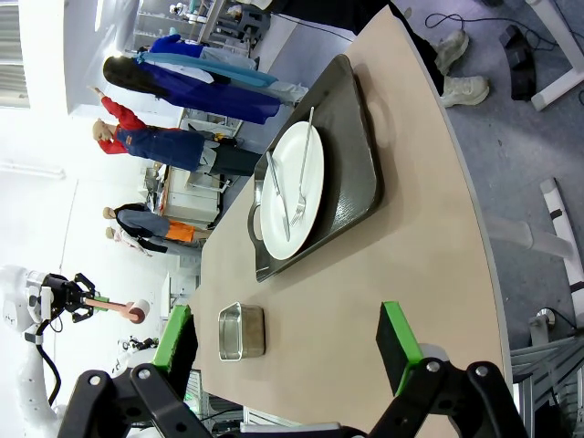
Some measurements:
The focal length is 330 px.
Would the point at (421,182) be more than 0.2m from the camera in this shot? Yes
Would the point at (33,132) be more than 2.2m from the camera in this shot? Yes
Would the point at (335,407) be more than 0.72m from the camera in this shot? No
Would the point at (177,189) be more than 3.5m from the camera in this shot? Yes
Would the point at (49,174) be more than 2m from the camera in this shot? Yes
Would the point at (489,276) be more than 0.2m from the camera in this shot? Yes
